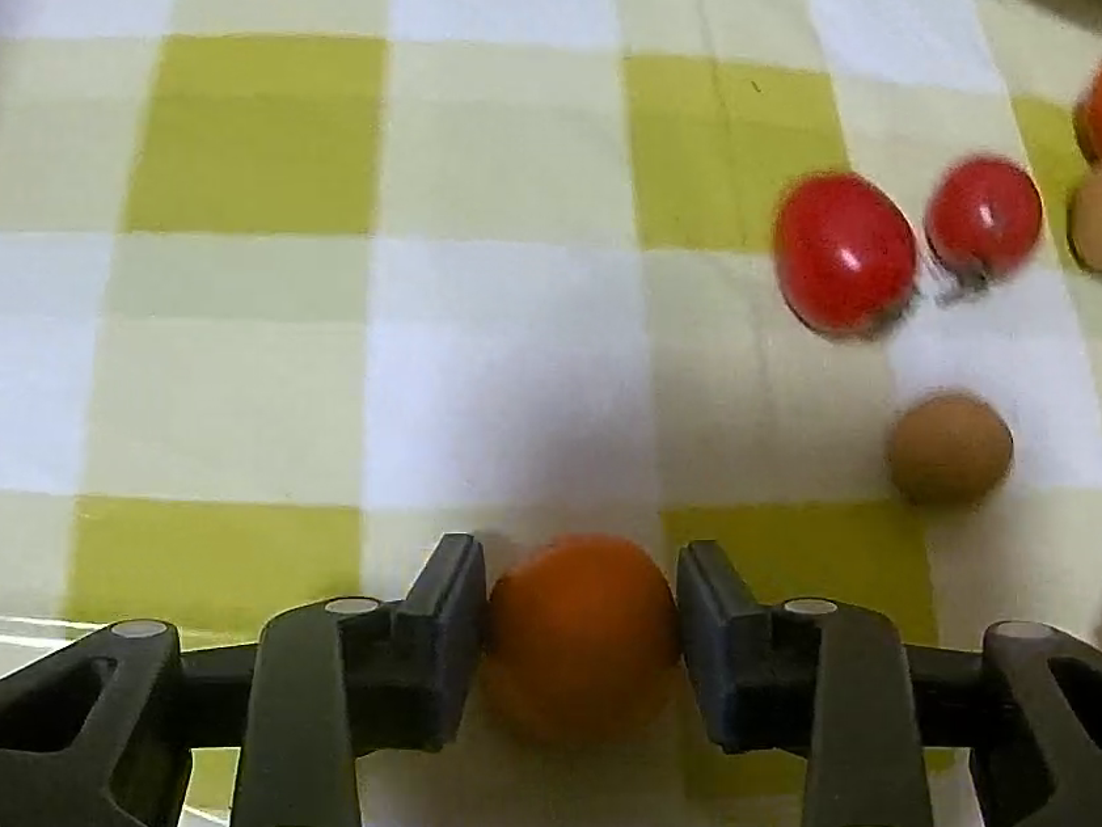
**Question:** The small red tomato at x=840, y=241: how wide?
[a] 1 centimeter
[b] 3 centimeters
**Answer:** b

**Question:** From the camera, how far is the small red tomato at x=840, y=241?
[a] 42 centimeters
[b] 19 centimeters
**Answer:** b

